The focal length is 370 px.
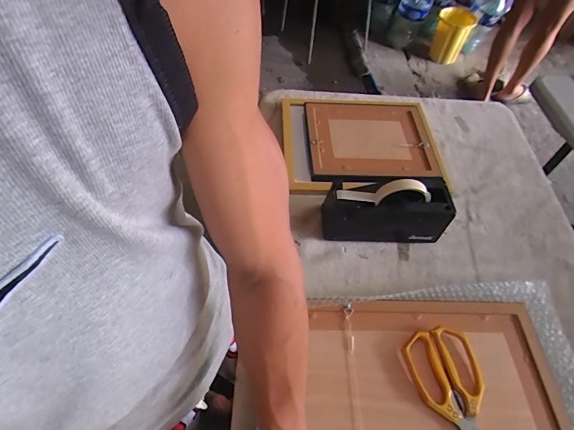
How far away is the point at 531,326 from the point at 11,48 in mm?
677

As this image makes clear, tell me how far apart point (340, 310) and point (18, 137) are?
0.490 m

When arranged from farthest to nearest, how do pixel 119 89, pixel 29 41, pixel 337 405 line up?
pixel 337 405
pixel 119 89
pixel 29 41

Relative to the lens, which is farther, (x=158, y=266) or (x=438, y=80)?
(x=438, y=80)

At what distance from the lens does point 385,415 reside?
1.572ft

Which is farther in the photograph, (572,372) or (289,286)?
(572,372)

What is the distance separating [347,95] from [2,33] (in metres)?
0.851

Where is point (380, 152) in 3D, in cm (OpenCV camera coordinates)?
(19.8, -13.3, 77.3)

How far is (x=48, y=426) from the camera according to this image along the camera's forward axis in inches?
10.54

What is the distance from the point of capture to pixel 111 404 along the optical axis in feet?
0.943

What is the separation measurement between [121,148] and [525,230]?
2.402ft

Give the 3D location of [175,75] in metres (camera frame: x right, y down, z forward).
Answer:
(-0.052, -0.065, 0.171)

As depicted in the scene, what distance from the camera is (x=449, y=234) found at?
26.73 inches

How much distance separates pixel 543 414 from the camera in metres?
0.489

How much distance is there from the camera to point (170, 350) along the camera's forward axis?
0.322 meters

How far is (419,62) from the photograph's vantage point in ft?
7.518

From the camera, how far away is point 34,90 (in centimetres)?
13.2

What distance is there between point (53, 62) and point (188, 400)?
1.296 feet

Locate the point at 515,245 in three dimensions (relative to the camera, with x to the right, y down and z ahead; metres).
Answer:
(0.417, 0.055, 0.670)

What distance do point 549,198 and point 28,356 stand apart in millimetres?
872

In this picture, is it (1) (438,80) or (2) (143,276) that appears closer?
(2) (143,276)

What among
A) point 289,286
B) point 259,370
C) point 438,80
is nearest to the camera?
point 289,286

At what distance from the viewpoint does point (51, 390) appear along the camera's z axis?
0.795 ft
